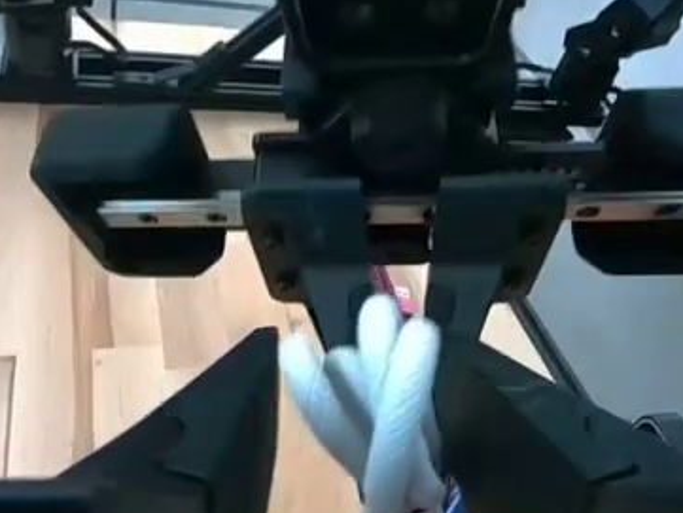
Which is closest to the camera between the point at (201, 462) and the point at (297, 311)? The point at (201, 462)
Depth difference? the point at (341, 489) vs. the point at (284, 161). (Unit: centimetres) Around 19.7 centimetres
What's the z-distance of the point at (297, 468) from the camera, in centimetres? Around 35.6 centimetres
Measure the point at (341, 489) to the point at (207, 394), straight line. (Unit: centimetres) Around 30.2 centimetres
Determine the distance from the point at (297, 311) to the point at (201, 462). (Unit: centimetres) Around 38.2 centimetres
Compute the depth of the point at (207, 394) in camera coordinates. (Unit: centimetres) Around 7.7 centimetres
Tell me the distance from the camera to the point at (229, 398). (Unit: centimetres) Around 7.6 centimetres
